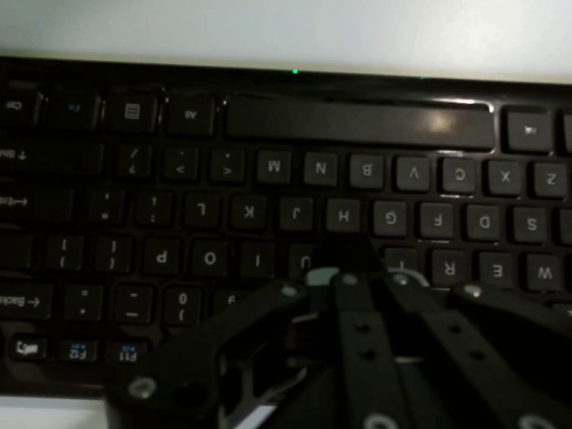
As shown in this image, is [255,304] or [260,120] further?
[260,120]

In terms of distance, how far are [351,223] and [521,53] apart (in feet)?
0.385

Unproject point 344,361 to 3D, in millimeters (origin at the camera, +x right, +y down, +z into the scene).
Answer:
(11, 29, 87)

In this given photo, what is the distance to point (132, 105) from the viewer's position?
176 mm

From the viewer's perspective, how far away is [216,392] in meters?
0.087

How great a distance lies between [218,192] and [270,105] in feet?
0.136

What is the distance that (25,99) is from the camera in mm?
174

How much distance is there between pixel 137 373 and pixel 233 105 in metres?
0.119

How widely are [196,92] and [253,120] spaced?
0.090ft

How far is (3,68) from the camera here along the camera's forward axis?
17.8 centimetres

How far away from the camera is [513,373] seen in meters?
0.083

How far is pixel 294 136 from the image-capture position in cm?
17.8

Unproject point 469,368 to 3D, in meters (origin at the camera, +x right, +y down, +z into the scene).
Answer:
(0.035, 0.030, 0.086)

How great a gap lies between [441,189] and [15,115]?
0.573 feet

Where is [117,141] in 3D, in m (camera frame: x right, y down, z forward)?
(-0.069, -0.030, 0.176)

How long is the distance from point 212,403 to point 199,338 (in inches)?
0.67

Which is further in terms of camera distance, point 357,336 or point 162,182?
point 162,182

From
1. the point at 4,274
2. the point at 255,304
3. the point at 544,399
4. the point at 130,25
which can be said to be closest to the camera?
the point at 544,399

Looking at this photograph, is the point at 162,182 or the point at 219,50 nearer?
the point at 162,182

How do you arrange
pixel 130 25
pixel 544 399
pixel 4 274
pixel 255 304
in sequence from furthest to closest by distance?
pixel 130 25, pixel 4 274, pixel 255 304, pixel 544 399

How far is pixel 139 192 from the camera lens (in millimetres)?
172

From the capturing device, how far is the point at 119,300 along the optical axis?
0.543ft

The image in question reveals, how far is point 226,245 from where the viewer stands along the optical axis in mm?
170
